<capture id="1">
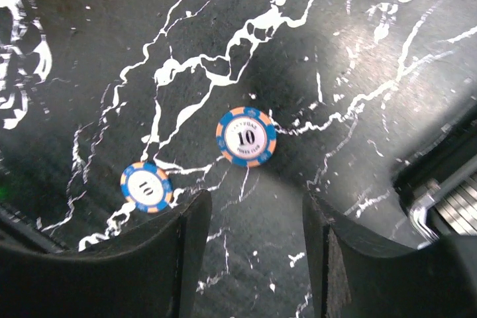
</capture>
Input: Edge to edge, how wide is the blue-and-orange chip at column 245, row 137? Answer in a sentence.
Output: A gripper closing on the blue-and-orange chip at column 245, row 137 needs an opening of about 1.6 inches.
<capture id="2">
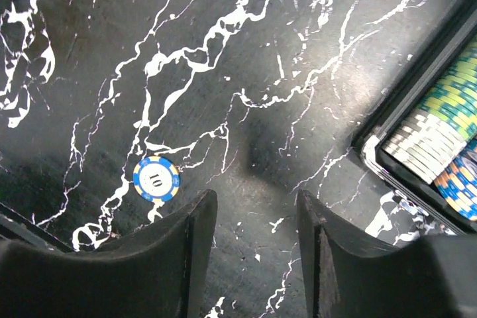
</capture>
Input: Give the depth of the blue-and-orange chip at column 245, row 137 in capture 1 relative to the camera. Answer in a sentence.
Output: The range from the camera to the blue-and-orange chip at column 245, row 137 in capture 1 is 7.4 inches.
